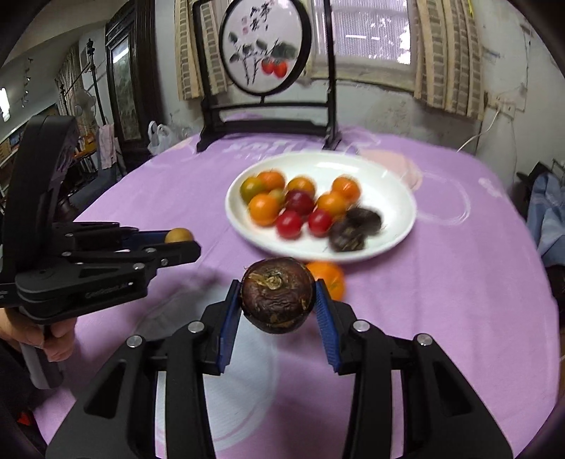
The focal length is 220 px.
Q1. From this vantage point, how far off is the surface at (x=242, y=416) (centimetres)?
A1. 12.0 centimeters

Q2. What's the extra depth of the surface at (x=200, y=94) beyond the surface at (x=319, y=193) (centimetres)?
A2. 62.4 centimeters

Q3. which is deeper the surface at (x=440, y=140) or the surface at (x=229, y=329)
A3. the surface at (x=440, y=140)

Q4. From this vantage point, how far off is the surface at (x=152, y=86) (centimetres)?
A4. 109.4 centimeters

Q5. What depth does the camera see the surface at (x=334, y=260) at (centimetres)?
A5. 18.8 centimeters

